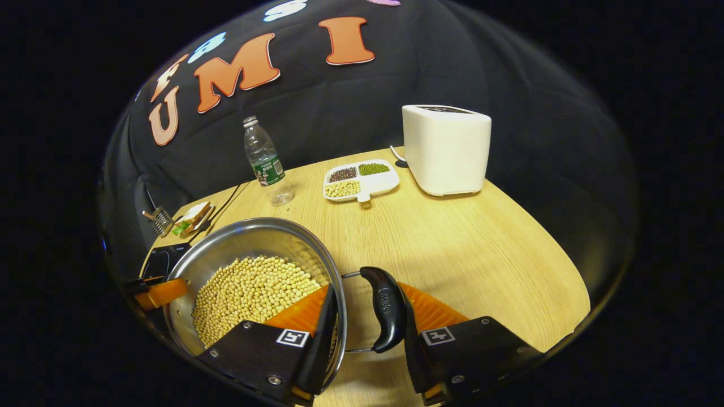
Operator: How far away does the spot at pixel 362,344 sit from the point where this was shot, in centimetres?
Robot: It's roughly 12.4 cm from the lens.
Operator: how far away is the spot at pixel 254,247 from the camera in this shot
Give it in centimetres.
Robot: Depth: 20.8 cm.
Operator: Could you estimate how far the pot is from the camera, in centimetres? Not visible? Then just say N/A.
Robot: Roughly 20.3 cm from the viewpoint.
